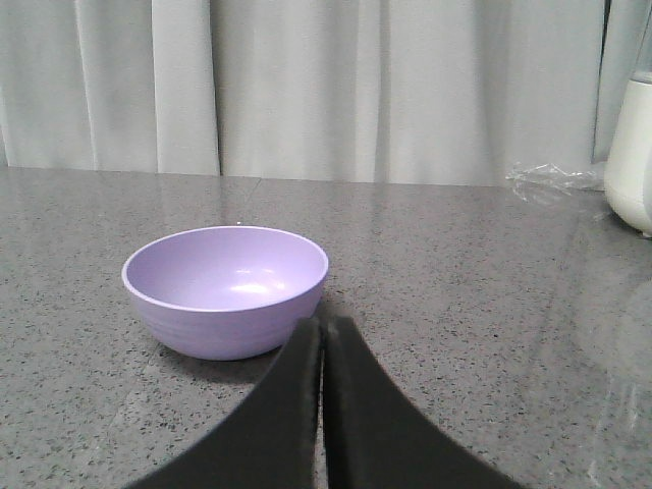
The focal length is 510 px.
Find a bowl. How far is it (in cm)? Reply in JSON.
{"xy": [225, 289], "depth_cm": 38.3}
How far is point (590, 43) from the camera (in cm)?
69.8
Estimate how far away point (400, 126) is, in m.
0.76
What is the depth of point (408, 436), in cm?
7.1
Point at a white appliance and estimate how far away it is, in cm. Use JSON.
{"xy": [632, 153], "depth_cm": 54.9}
